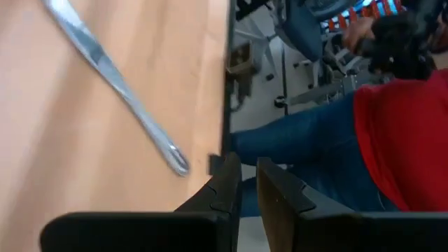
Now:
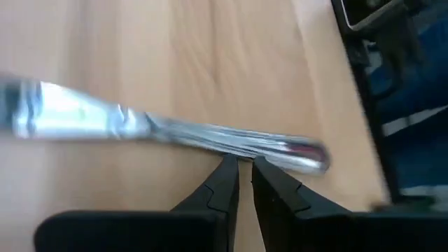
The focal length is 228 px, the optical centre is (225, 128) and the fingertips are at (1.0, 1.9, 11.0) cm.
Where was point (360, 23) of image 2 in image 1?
[232, 68]
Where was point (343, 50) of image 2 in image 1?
[223, 80]
